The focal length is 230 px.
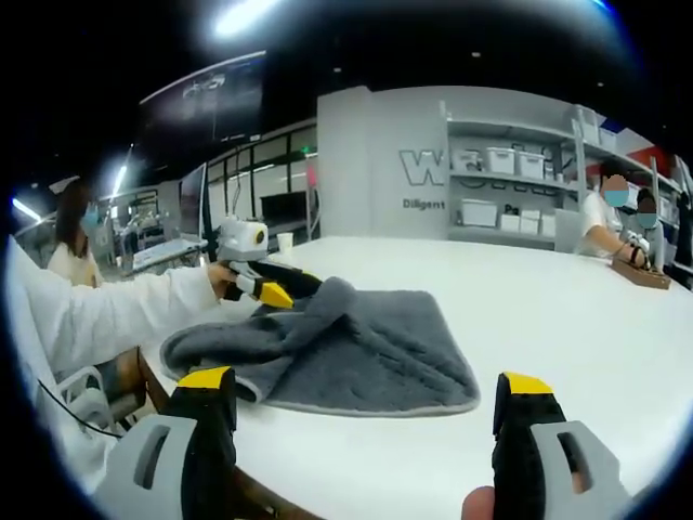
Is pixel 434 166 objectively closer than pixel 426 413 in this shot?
No

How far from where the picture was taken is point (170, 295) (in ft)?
0.882

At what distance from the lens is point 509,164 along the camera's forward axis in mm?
1634

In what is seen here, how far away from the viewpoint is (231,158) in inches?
165.03

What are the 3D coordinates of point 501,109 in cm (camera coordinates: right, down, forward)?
(179.2, -201.5, 191.5)

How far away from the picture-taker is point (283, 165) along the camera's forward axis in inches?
146.82

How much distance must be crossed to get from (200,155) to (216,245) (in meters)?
5.360

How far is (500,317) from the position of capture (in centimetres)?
36.6

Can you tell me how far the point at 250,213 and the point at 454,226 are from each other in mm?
4003

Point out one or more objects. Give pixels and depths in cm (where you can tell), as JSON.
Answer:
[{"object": "wooden tray", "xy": [633, 280]}, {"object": "grey towel", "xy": [356, 338], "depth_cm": 32.9}, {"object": "white table", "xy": [563, 326]}]

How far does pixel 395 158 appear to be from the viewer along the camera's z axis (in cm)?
264.4

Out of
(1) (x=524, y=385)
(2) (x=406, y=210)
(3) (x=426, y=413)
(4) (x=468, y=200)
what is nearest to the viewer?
(1) (x=524, y=385)

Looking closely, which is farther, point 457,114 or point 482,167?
point 457,114

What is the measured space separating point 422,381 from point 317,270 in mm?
528

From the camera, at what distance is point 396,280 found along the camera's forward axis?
0.597 metres

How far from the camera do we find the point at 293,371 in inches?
10.48

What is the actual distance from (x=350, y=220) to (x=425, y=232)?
3.228 ft

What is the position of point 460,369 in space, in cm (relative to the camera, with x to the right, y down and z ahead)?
(12.6, 12.3, 24.5)
